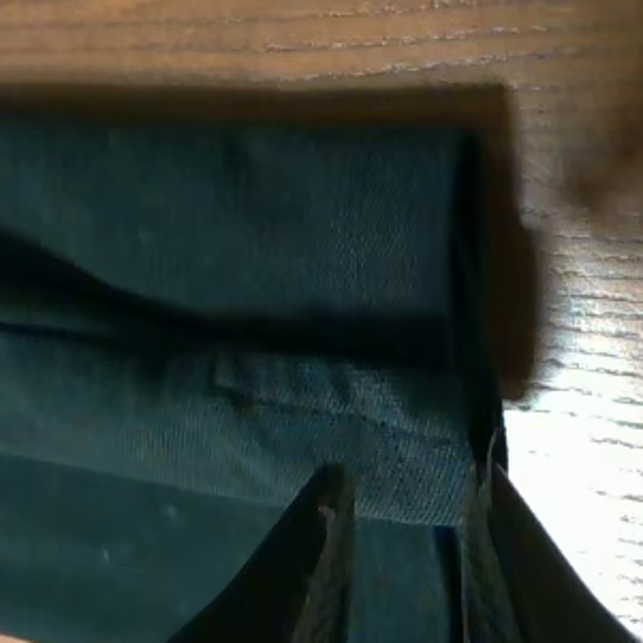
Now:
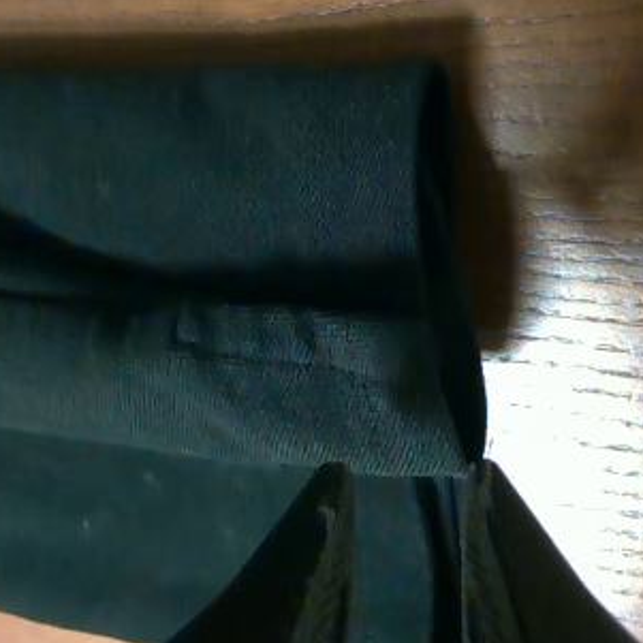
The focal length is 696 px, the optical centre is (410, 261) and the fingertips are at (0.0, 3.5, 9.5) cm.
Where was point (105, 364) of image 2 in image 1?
[143, 404]
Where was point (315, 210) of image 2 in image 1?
[350, 266]
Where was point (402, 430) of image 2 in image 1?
[430, 481]
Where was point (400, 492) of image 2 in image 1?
[419, 535]
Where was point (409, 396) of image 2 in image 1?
[437, 449]
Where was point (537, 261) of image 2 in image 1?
[558, 315]
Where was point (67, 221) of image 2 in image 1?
[108, 264]
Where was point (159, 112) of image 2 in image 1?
[201, 166]
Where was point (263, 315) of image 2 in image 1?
[299, 365]
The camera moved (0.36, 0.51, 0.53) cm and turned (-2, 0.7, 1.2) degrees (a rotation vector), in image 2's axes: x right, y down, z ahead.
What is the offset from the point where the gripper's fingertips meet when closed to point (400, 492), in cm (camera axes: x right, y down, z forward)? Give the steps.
Match in image 1: (419, 535)
Lens distortion: small
Corrected for the turn = (419, 535) rotated by (2, -0.7, -1.2) degrees = (416, 507)
Disparity in x = 416 - 400 = 16 px
Pixels from centre = 416 - 410 = 6 px
Depth = (focal length * move right - pixels from centre * move ahead) / disparity = (696 * 0.36 - 6 * 0.53) / 16 = (250.56 - 3.18) / 16 = 247.38 / 16 = 15.5 cm
Right of the camera = (x - centre x) * depth / focal length = (400 - 410) * 15.5 / 696 = -0.2 cm
Down from the camera = (y - centre y) * depth / focal length = (492 - 261) * 15.5 / 696 = 5.1 cm
Offset = (right, down, depth) - fingertips = (-0.2, 5.1, 15.5) - (0.0, 3.5, 9.5) = (-0.2, 1.6, 6.0) cm
Between the fingers? no
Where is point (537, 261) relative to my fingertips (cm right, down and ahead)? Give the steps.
Match in image 1: (558, 315)
Lens distortion: small
Corrected for the turn = (558, 315) rotated by (2, -0.7, -1.2) degrees = (550, 288)
Disparity in y = 288 - 261 = 27 px
Pixels from centre = 288 - 261 = 27 px
Depth = (focal length * move down - pixels from centre * move ahead) / disparity = (696 * 0.51 - 27 * 0.53) / 27 = (354.96 - 14.31) / 27 = 340.65 / 27 = 12.6 cm
Right of the camera = (x - centre x) * depth / focal length = (537 - 410) * 12.6 / 696 = 2.3 cm
Down from the camera = (y - centre y) * depth / focal length = (261 - 261) * 12.6 / 696 = 0.0 cm
Offset = (right, down, depth) - fingertips = (2.3, 0.0, 12.6) - (0.0, 3.5, 9.5) = (2.3, -3.5, 3.1) cm
Between the fingers? no
